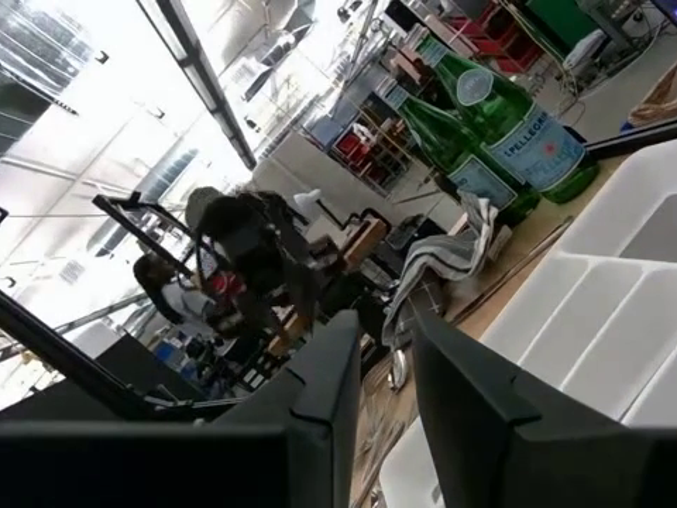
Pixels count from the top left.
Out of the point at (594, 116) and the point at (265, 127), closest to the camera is the point at (594, 116).
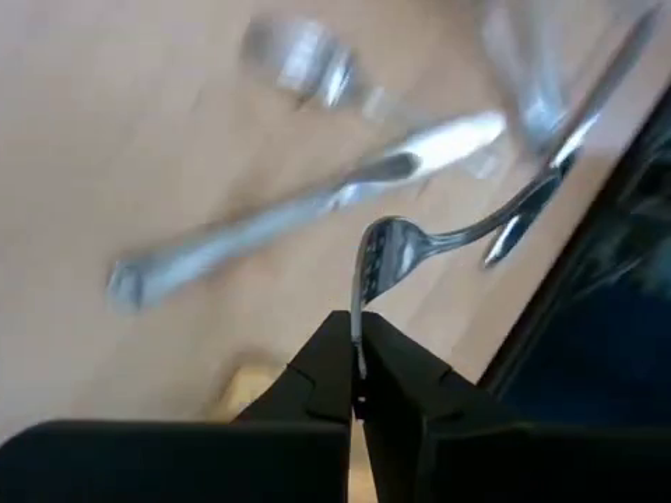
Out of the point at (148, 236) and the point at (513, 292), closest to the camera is the point at (148, 236).
